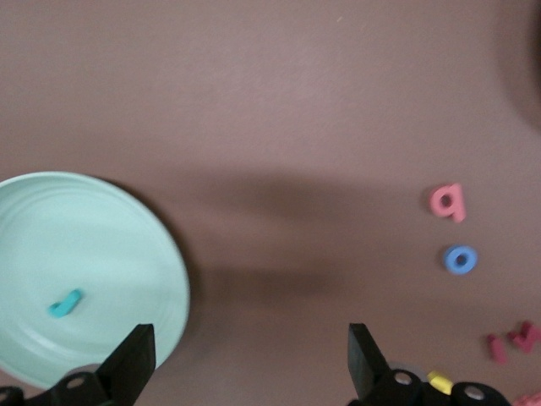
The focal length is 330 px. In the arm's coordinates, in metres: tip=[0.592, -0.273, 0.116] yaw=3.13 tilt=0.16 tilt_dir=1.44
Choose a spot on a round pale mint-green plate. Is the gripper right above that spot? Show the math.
Round pale mint-green plate: at (127, 220)
Spot straight below the gripper: (263, 242)
Offset right in the image ≈ -0.113 m
Offset up in the image ≈ 0.024 m
Image right, in the arm's axes = (cos(yaw), sin(yaw)) = (cos(3.13), sin(3.13)) = (-1.000, 0.012)
Image up, in the arm's axes = (-sin(yaw), cos(yaw)) = (-0.012, -1.000)
Move = offset right · image right + offset up · image up = -0.113 · (-1.000, 0.012) + 0.024 · (-0.012, -1.000) = (0.113, -0.025) m
Target = tip + move = (0.592, -0.273) + (0.113, -0.025) = (0.705, -0.298) m
Length of the move = √(0.113² + (-0.025)²) = 0.116 m
Lined up (within 0.02 m)? 0.116 ≥ 0.02, so no
